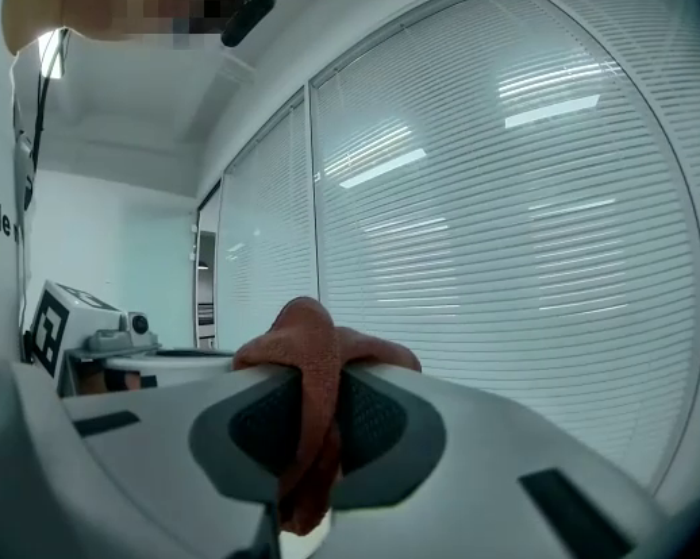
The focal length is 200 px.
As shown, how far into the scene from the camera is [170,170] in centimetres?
163.2

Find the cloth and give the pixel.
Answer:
(311, 335)

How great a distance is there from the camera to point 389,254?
59.4 cm

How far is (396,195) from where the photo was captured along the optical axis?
57.7cm

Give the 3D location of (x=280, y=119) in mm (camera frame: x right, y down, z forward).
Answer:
(-393, -949, 950)

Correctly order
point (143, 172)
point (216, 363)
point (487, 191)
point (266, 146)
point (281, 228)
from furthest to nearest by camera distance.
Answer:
point (143, 172) > point (266, 146) > point (281, 228) > point (487, 191) > point (216, 363)

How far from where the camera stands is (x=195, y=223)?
6.259ft

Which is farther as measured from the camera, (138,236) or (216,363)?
(138,236)

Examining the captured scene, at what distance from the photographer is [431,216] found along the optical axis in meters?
0.52

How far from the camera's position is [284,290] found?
87.1 cm

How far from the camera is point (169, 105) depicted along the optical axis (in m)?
1.25

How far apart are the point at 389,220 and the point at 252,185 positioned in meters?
0.98

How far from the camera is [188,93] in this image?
119.6 centimetres

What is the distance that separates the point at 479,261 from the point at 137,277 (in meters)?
2.65

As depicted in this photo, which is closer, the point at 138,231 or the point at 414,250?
the point at 414,250

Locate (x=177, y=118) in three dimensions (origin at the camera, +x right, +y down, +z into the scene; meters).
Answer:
(-1.956, -1.853, 1.423)

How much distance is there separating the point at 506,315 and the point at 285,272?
0.79m

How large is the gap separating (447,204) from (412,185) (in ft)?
0.39
